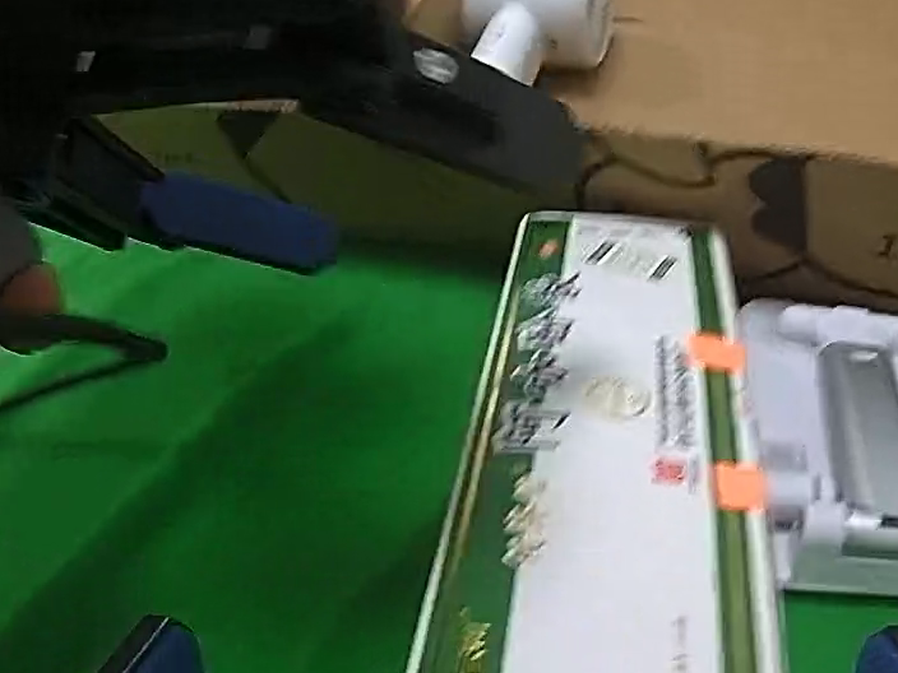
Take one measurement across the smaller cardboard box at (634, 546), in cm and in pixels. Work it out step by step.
Physical size ≈ 5.8 cm
Endpoints: (444, 528), (769, 560)
Size in the image = sqrt((769 - 444)^2 + (560 - 528)^2) = 327 px
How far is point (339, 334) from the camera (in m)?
0.236
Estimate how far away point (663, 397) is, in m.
0.160
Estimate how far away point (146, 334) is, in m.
0.242
